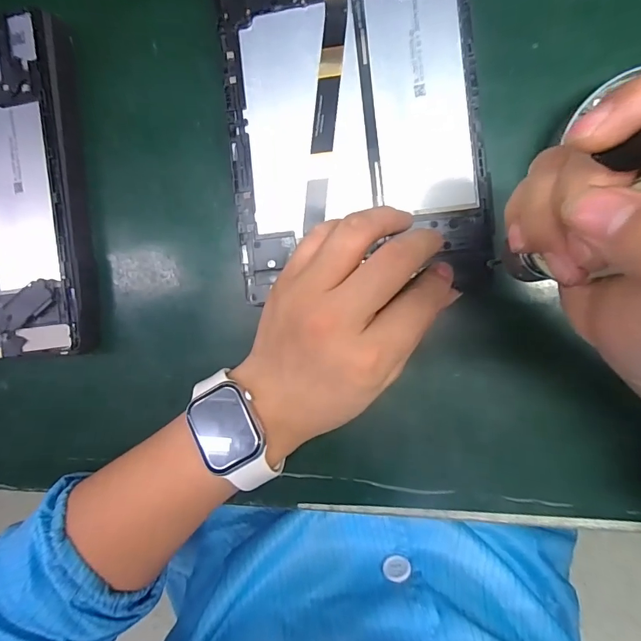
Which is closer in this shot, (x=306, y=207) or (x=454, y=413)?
(x=306, y=207)

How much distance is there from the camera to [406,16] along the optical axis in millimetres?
239

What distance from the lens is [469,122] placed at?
0.809ft

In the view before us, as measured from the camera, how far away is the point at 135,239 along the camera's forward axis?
0.918ft

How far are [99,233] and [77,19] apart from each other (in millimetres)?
154

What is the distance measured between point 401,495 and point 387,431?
0.142ft

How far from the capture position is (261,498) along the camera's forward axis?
0.297m

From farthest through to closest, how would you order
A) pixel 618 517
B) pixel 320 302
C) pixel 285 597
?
pixel 285 597, pixel 618 517, pixel 320 302

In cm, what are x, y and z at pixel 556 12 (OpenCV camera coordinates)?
(14.5, -19.4, 26.1)

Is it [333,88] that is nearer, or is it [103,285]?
[333,88]

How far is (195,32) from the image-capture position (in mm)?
266

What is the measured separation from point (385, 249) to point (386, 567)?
24.6 centimetres

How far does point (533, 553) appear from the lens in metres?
0.403

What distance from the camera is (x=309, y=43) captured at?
240mm

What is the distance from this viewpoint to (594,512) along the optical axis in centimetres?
28.7

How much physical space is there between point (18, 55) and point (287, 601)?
431 millimetres

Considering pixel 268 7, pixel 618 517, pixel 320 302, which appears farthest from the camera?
pixel 618 517

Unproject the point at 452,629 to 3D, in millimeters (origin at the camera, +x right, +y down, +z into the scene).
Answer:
(80, 194, 289)

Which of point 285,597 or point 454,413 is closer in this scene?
point 454,413

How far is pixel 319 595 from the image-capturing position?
1.030ft

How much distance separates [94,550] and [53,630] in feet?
0.134

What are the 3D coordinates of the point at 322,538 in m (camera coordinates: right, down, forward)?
(-0.001, 0.168, 0.337)

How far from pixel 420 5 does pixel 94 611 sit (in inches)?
15.70
